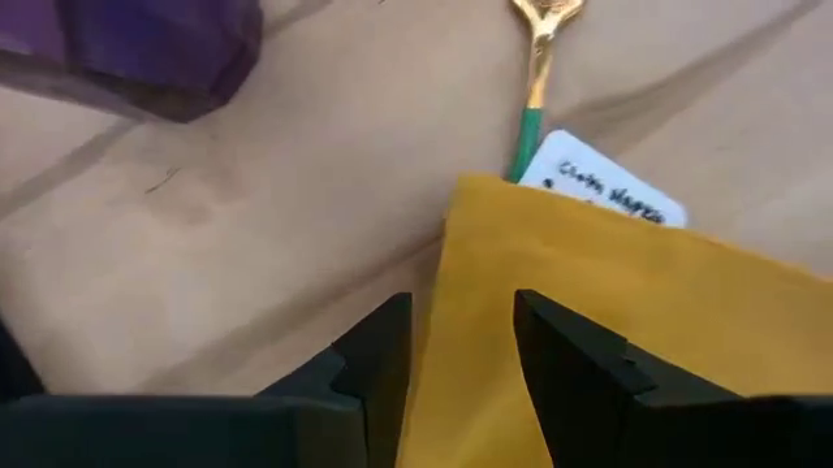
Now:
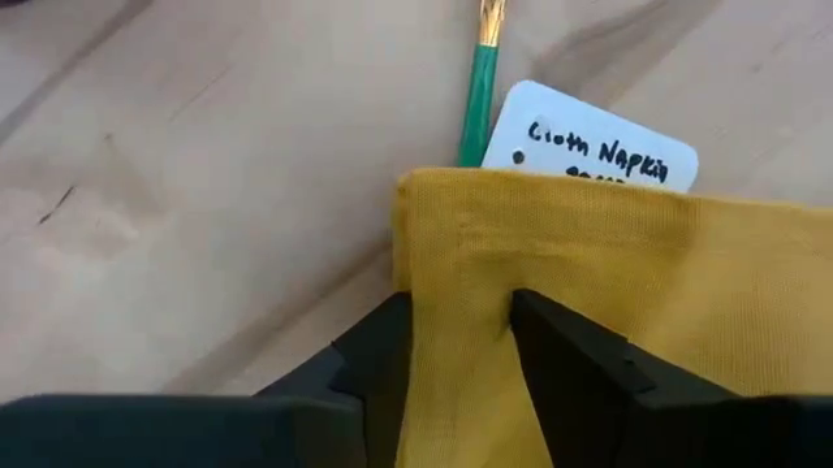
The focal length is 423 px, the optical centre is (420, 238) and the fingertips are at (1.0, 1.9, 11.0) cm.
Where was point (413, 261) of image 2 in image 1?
[449, 252]
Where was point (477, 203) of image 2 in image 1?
[510, 211]
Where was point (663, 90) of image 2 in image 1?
[659, 153]
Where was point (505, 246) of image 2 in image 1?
[527, 250]
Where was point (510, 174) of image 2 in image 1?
[541, 192]
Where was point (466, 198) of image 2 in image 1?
[502, 205]
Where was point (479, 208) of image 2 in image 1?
[511, 215]
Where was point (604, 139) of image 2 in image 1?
[616, 186]
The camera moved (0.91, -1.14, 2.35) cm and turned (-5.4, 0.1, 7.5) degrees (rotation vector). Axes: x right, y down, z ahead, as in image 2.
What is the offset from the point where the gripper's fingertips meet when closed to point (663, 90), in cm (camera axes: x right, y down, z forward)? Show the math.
Match in image 1: (659, 153)
Lens distortion: small
Corrected for the turn = (659, 153) rotated by (5.4, -0.1, -7.5) degrees = (648, 79)
Shift in x = 648 - 663 = -15 px
Pixels from centre = 648 - 420 = 228 px
Depth = (focal length × move right - pixels from centre × move ahead) / shift = (423 × 0.91 - 228 × 2.35) / (-15) = (384.93 - 535.8) / (-15) = -150.87 / (-15) = 10.1 cm
Right of the camera = (x - centre x) × depth / focal length = (663 - 420) × 10.1 / 423 = 5.8 cm
Down from the camera = (y - centre y) × depth / focal length = (90 - 238) × 10.1 / 423 = -3.5 cm
Offset = (right, down, depth) - fingertips = (5.8, -3.5, 10.1) - (1.0, 1.9, 11.0) = (4.8, -5.4, -0.9) cm
Would the fingertips close on that exact spot? no
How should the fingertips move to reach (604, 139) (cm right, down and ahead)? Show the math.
Match in image 1: (616, 186)
Lens distortion: small
Corrected for the turn = (616, 186) rotated by (5.4, -0.1, -7.5) degrees = (608, 119)
Shift in y = 119 - 139 = -20 px
Pixels from centre = 119 - 238 = -119 px
Depth = (focal length × move down - pixels from centre × move ahead) / shift = (423 × (-1.14) - (-119) × 2.35) / (-20) = (-482.22 - (-279.65)) / (-20) = -202.57 / (-20) = 10.1 cm
Right of the camera = (x - centre x) × depth / focal length = (604 - 420) × 10.1 / 423 = 4.4 cm
Down from the camera = (y - centre y) × depth / focal length = (139 - 238) × 10.1 / 423 = -2.4 cm
Offset = (right, down, depth) - fingertips = (4.4, -2.4, 10.1) - (1.0, 1.9, 11.0) = (3.4, -4.3, -0.9) cm
Would the fingertips close on that exact spot? no
